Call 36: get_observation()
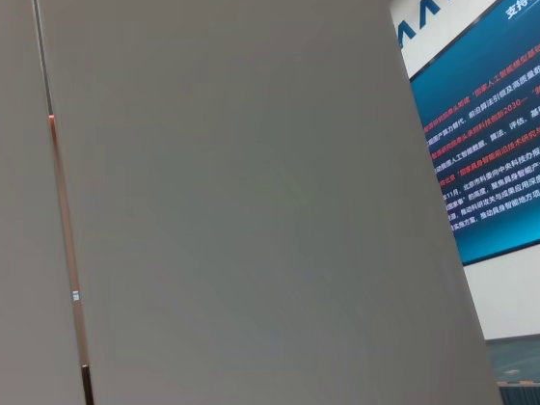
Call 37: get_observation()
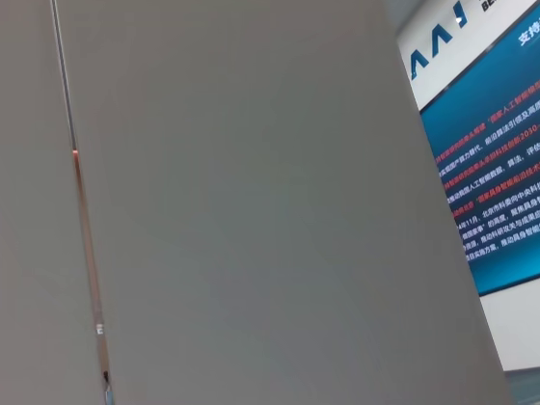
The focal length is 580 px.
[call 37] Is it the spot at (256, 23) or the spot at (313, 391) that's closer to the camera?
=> Looks like the spot at (313, 391).
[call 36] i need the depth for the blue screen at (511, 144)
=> It's 5119 mm away.
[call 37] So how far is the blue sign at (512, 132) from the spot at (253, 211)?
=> Straight line: 5124 mm.
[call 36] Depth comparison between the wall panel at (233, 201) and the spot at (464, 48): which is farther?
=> The spot at (464, 48) sits farther back.
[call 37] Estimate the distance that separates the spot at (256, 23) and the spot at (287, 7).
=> 52 mm
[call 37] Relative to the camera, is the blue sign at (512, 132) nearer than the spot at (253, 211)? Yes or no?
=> no
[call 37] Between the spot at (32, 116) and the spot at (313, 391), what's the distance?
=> Straight line: 354 mm.
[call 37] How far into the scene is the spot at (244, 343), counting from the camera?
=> Looks like 527 mm.
